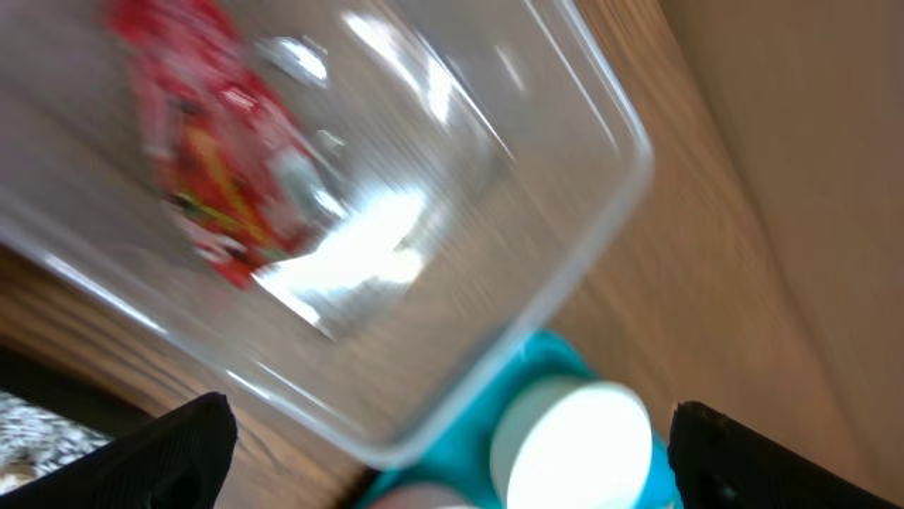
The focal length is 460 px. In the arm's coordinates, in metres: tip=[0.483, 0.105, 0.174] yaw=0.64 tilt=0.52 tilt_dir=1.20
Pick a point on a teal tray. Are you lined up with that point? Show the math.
Teal tray: pixel (454, 465)
Spot straight below the gripper: (310, 260)
Error right in the picture ~ 0.087 m
Error up in the picture ~ -0.149 m
Picture right, in the arm's axes = (cos(yaw), sin(yaw)) = (cos(0.64), sin(0.64)) = (0.802, 0.597)
Picture up, in the arm's axes = (-sin(yaw), cos(yaw)) = (-0.597, 0.802)
Move = error right * picture right + error up * picture up = 0.087 * (0.802, 0.597) + (-0.149) * (-0.597, 0.802) = (0.159, -0.068) m
New position = tip + move = (0.483, 0.105) + (0.159, -0.068) = (0.642, 0.037) m
Length of the move = sqrt(0.159**2 + (-0.068)**2) = 0.173 m
Lined up (within 0.02 m)? 0.173 >= 0.02, so no
